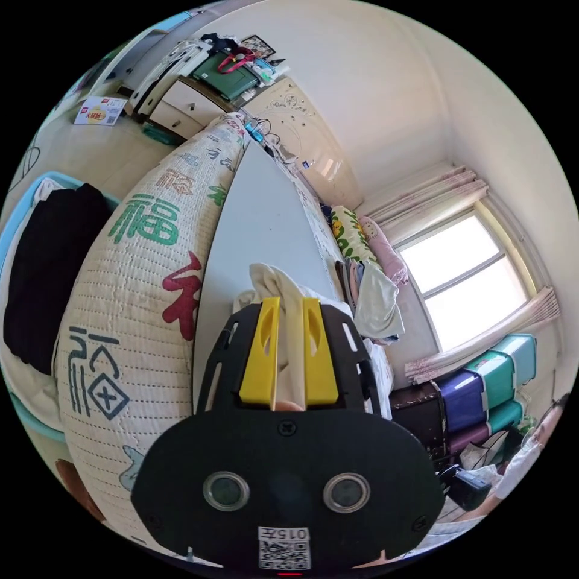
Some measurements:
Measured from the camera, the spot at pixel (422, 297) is 1638mm away.
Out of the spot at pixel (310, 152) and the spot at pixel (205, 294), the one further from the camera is the spot at pixel (310, 152).
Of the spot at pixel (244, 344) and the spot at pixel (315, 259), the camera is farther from the spot at pixel (315, 259).
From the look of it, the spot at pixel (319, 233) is 1029mm from the camera.
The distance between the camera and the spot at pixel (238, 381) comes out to 65mm.
